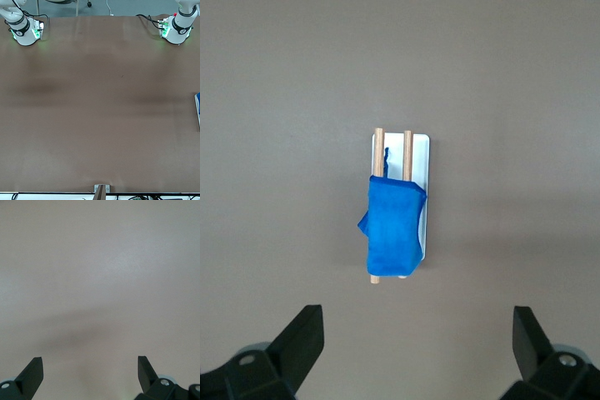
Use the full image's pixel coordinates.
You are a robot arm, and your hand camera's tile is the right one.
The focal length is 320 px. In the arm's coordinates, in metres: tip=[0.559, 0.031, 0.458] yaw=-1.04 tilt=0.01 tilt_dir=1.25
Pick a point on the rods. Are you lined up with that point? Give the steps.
Rods: at (406, 154)
Where the gripper would land: (435, 216)
Offset right in the image ≈ -0.040 m
Offset up in the image ≈ 0.112 m
Image right, in the arm's axes = (cos(yaw), sin(yaw)) = (cos(-1.04), sin(-1.04)) = (0.506, -0.862)
Image up, in the arm's axes = (-sin(yaw), cos(yaw)) = (0.862, 0.506)
Move = offset right × image right + offset up × image up = -0.040 × (0.506, -0.862) + 0.112 × (0.862, 0.506) = (0.076, 0.091) m
New position = tip + move = (0.559, 0.031) + (0.076, 0.091) = (0.635, 0.122) m
Distance to move = √(0.076² + 0.091²) = 0.119 m
Lined up (within 0.02 m)? 0.119 ≥ 0.02, so no
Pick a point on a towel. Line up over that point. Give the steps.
Towel: at (394, 226)
Where the gripper would land: (435, 216)
Offset right in the image ≈ -0.062 m
Offset up in the image ≈ -0.001 m
Image right, in the arm's axes = (cos(yaw), sin(yaw)) = (cos(-1.04), sin(-1.04)) = (0.506, -0.862)
Image up, in the arm's axes = (-sin(yaw), cos(yaw)) = (0.862, 0.506)
Move = offset right × image right + offset up × image up = -0.062 × (0.506, -0.862) + (-0.001) × (0.862, 0.506) = (-0.032, 0.053) m
New position = tip + move = (0.559, 0.031) + (-0.032, 0.053) = (0.527, 0.084) m
Distance to move = √((-0.032)² + 0.053²) = 0.062 m
Lined up to begin with (within 0.02 m)? 0.062 ≥ 0.02, so no
